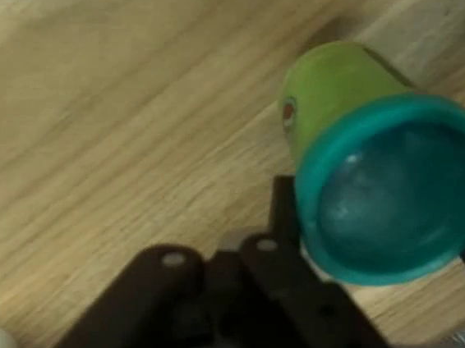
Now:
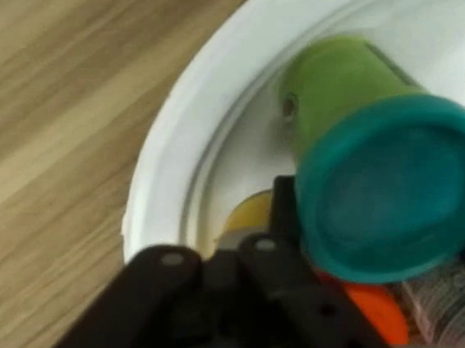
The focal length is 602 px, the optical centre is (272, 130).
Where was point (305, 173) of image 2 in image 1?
moved
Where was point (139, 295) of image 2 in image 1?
on the gripper
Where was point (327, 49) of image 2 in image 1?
moved
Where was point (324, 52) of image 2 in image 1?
moved
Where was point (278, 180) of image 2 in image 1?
on the gripper
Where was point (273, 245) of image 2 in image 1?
on the gripper
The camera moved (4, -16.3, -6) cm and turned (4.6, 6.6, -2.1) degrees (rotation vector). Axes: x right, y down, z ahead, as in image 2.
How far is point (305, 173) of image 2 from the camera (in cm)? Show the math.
In image 1: it moved, so can't triangulate
Depth by eye ≈ 13.5 cm
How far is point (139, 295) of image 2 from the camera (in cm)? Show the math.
In image 1: it moves with the camera, so can't triangulate
Depth by eye ≈ 10.6 cm
